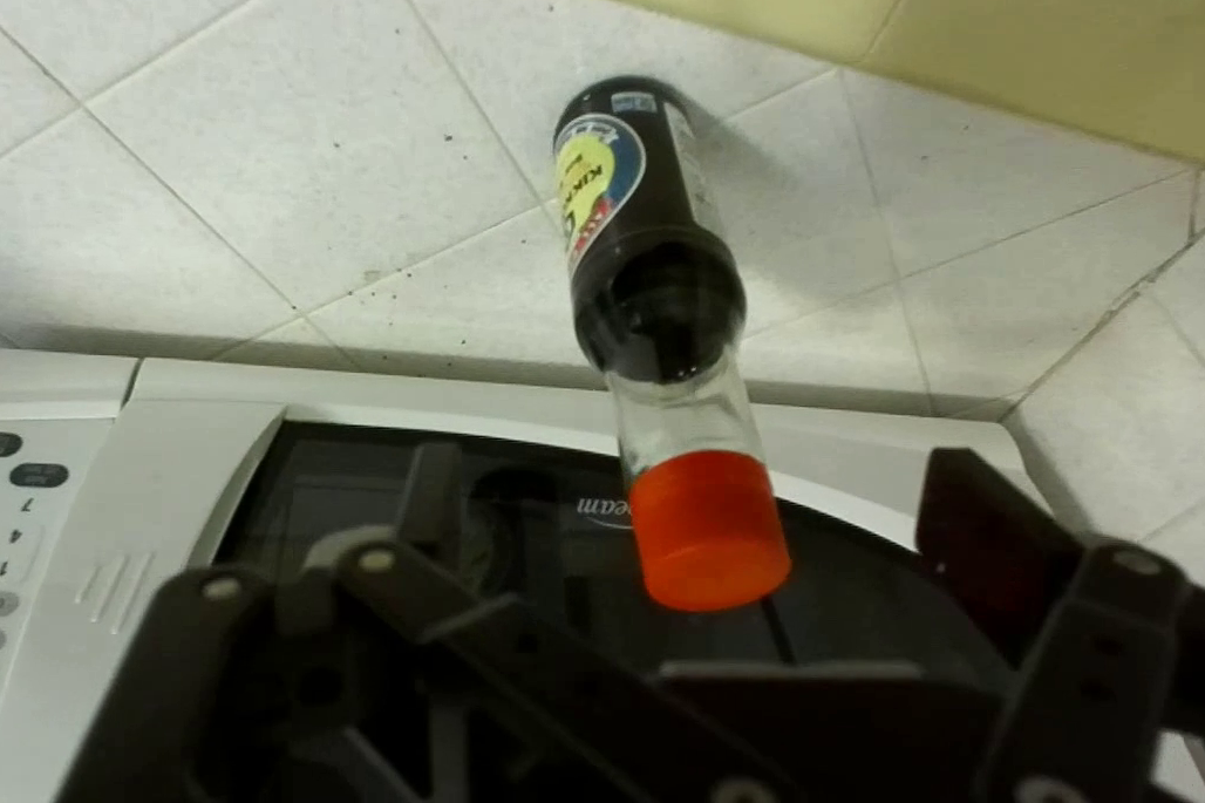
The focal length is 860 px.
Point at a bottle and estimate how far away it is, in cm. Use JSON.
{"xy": [655, 285], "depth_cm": 22.0}
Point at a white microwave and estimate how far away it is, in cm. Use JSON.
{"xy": [62, 476], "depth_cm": 29.5}
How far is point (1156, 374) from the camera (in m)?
0.359
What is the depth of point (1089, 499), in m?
0.384
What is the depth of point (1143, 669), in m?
0.087
